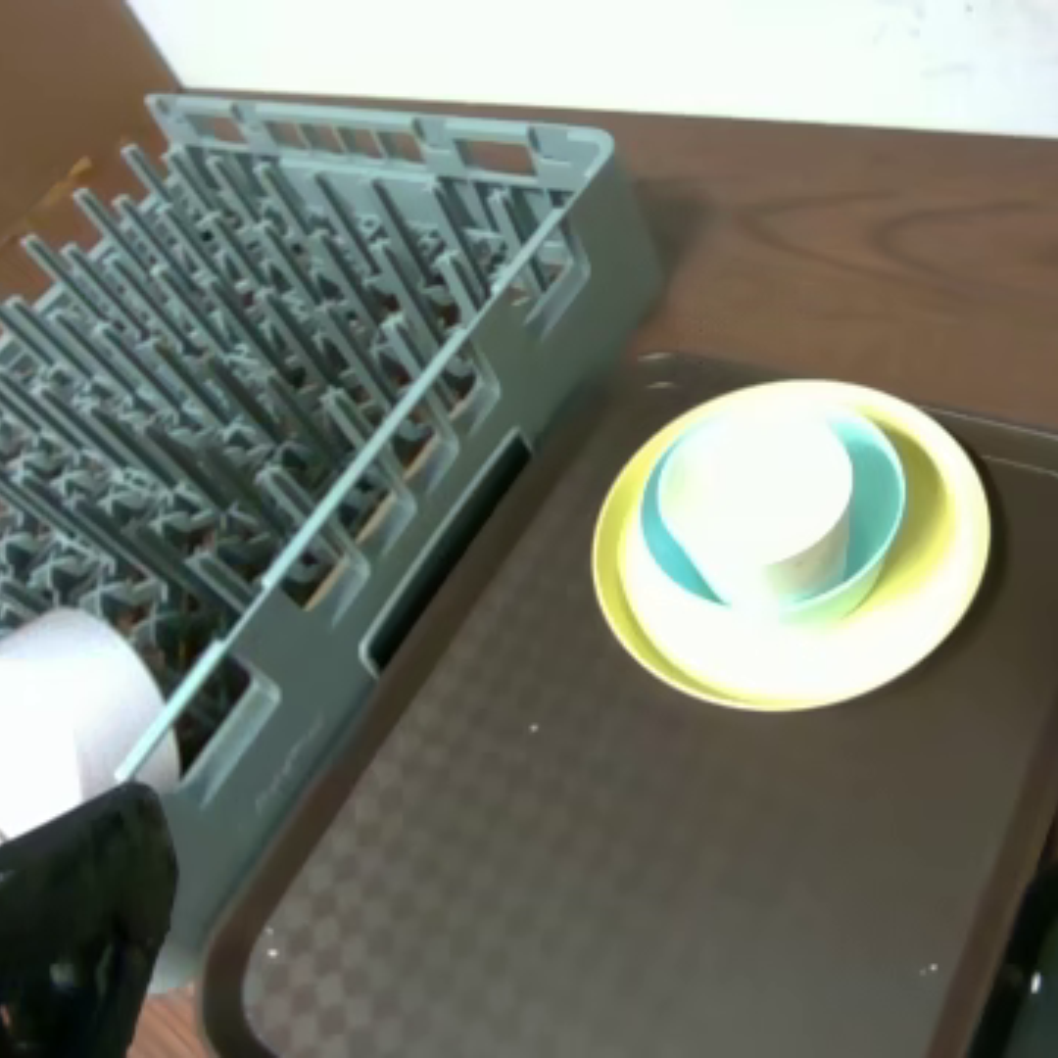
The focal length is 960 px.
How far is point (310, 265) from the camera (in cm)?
71.4
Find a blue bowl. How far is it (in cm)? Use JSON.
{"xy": [877, 509], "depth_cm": 40.5}
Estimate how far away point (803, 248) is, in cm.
58.7
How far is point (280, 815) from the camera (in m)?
0.438
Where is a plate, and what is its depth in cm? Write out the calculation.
Location: (745, 662)
Endpoints: (592, 545), (988, 545)
Size in pixels = 988 - 592 = 396 px
Actual size ~ 18.6 cm
Depth = focal length * actual size / size in pixels = 960 * 18.6 / 396 = 45.1 cm
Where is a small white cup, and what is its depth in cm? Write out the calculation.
Location: (759, 468)
Endpoints: (755, 409), (755, 609)
Size in pixels = 609 - 409 = 200 px
Actual size ~ 8.2 cm
Depth = focal length * actual size / size in pixels = 960 * 8.2 / 200 = 39.4 cm
